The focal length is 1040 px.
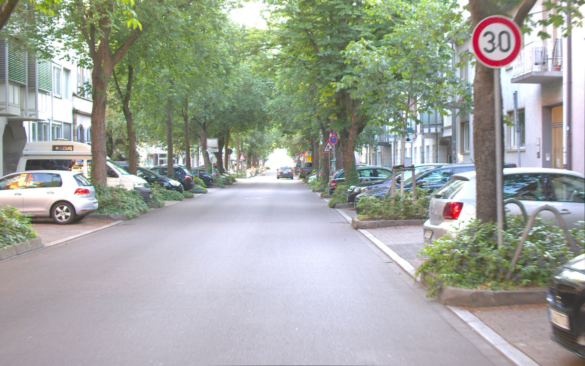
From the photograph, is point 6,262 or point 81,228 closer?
point 6,262

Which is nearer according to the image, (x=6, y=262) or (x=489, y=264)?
(x=489, y=264)

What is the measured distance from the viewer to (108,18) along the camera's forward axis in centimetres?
3197

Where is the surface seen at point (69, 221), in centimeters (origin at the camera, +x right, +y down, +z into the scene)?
(-607, 115, 2869)

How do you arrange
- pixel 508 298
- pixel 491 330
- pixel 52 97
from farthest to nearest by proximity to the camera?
pixel 52 97 > pixel 508 298 > pixel 491 330

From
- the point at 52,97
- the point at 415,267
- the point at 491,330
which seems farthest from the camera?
the point at 52,97

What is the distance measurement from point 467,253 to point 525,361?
3.83 m

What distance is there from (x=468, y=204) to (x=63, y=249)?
8869 millimetres

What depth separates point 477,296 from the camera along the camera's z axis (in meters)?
11.3

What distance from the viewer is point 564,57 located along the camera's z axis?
32588 mm

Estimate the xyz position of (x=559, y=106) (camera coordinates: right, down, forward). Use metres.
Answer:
(8.83, -2.38, 34.24)

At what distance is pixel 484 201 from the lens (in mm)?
14646

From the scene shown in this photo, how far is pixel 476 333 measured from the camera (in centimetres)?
977

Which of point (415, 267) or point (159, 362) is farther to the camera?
point (415, 267)

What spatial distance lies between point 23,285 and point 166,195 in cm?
2640

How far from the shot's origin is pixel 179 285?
13.3 meters

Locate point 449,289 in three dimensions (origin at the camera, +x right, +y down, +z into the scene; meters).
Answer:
(1.82, 1.25, 11.97)

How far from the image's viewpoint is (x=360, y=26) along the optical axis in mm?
34961

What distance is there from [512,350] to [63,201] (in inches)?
846

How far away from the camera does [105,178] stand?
33045 millimetres

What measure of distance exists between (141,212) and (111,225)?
11.6 feet

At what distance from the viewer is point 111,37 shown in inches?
1273

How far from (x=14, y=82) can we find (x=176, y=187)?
12.1 meters
